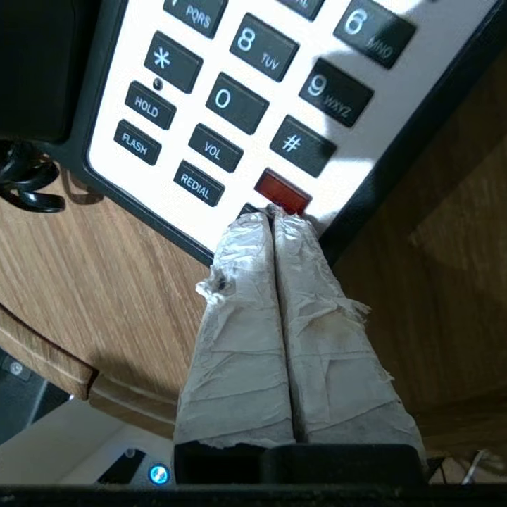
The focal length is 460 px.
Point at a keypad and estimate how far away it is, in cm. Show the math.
Pixel: (265, 48)
Edges: (237, 31), (289, 64)
Span in pixels = √((289 − 237)² + (64 − 31)²) = 62 px
True span ≈ 1.4 cm
Distance from the camera = focal length × true span / span in pixels = 460 × 1.4 / 62 = 10.4 cm
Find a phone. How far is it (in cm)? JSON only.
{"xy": [217, 108], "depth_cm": 11.6}
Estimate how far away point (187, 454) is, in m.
0.07
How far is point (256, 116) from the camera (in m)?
0.11
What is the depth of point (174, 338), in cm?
19.7
